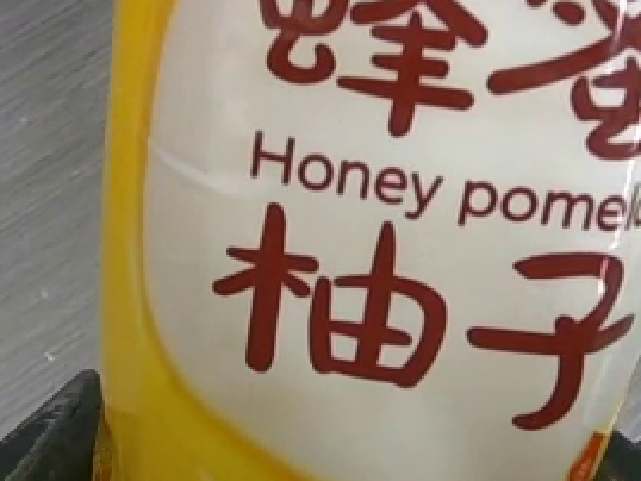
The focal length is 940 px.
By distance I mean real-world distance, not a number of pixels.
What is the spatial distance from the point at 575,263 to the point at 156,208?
3.3 centimetres

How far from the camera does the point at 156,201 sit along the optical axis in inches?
2.99

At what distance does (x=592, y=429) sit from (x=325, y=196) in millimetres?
31

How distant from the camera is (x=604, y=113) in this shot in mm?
67

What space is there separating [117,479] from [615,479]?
5.1 cm

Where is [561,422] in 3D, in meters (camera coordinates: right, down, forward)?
(0.020, 0.015, 0.076)

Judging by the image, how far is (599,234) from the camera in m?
0.070

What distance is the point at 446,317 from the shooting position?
7.3 centimetres

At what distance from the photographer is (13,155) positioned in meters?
0.339

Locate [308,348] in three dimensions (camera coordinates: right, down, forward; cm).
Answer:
(-0.1, 0.9, 7.6)

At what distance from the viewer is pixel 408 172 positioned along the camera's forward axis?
0.070m

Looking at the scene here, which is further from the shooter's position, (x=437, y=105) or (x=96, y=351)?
(x=96, y=351)

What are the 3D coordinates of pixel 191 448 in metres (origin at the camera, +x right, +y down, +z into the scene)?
(-0.011, 0.018, 0.082)

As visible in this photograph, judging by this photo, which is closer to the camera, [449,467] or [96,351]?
[449,467]

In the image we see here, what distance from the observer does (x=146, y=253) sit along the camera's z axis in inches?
3.07

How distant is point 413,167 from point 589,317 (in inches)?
0.73

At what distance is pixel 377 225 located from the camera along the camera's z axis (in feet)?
0.235

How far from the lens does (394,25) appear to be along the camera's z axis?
2.65 inches

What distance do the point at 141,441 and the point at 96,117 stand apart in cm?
27.8

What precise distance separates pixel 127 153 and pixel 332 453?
0.030 metres
